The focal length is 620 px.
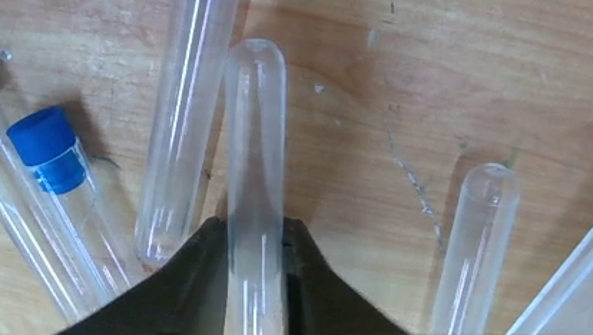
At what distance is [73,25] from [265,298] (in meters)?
0.079

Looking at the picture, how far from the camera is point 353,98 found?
0.441 ft

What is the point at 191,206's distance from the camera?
147mm

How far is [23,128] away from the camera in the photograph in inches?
5.11

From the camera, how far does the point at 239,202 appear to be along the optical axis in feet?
0.468

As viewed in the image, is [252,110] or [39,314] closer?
[252,110]

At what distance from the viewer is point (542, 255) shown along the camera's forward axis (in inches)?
5.99

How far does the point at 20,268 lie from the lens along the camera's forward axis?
0.160 metres

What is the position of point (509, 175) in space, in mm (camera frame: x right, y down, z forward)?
(47, 2, 137)

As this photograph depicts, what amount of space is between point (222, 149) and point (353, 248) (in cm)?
4.1

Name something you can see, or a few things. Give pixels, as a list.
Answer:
- clear uncapped tube (255, 136)

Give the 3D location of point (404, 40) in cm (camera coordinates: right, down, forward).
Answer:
(2.2, -2.6, 12.8)

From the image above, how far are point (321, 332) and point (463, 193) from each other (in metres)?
0.072

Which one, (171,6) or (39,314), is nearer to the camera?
(171,6)

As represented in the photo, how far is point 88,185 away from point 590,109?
11.5cm

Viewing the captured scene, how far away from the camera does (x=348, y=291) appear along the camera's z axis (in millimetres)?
98

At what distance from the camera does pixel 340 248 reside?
153mm
